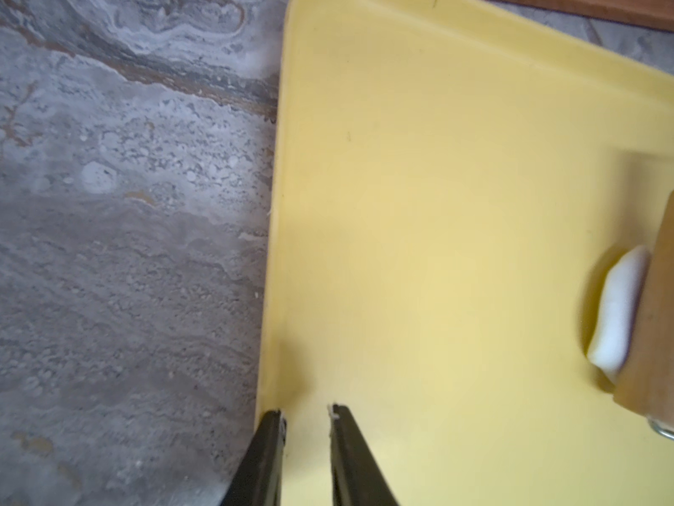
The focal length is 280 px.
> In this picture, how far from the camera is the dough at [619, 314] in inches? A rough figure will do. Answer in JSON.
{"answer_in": 6}
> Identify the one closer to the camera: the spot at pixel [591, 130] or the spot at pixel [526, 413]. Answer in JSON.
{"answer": "spot at pixel [526, 413]"}
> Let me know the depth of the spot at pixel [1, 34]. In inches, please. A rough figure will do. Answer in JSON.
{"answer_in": 3}
